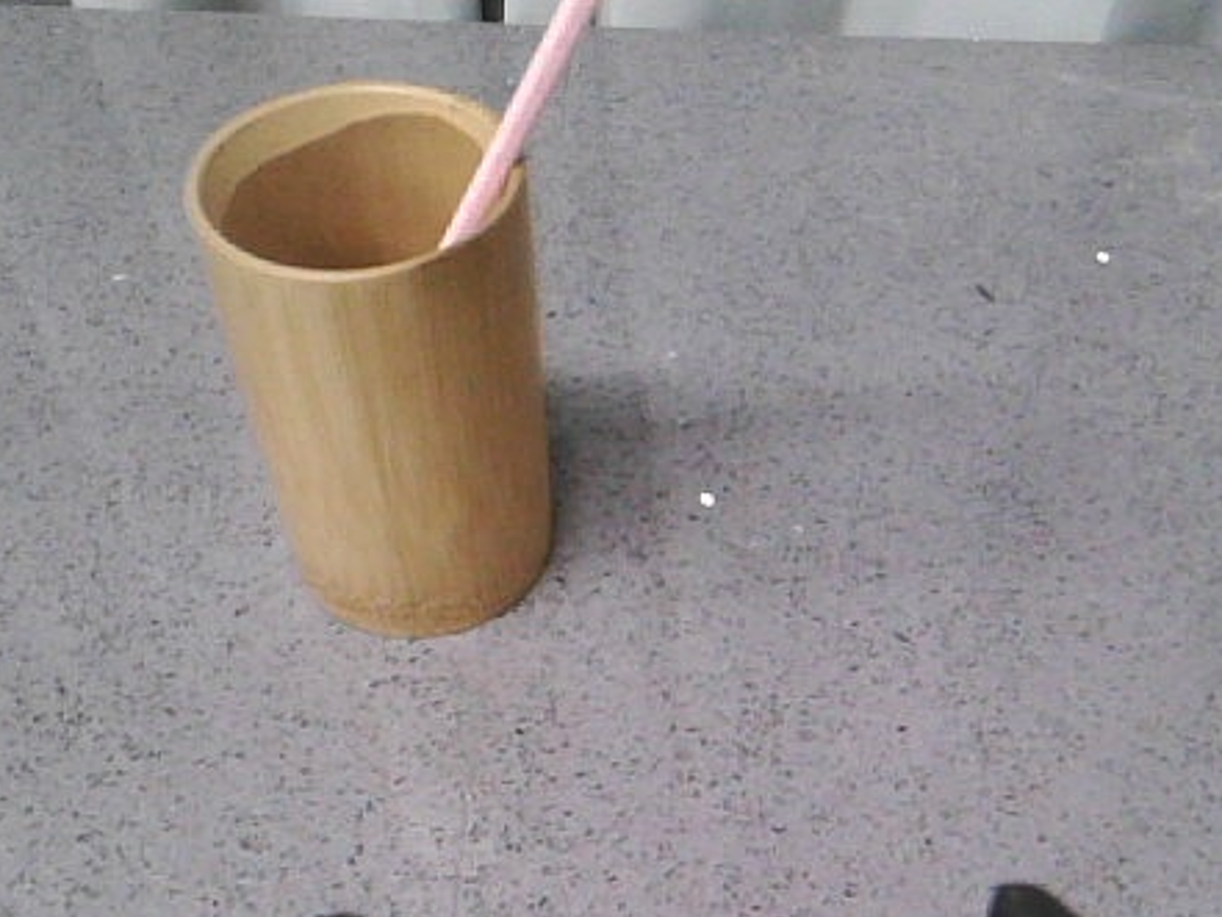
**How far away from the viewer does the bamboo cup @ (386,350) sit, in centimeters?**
~31.5 centimeters

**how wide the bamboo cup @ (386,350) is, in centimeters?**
~7.4 centimeters

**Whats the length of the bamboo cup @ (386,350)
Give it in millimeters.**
~147 millimeters

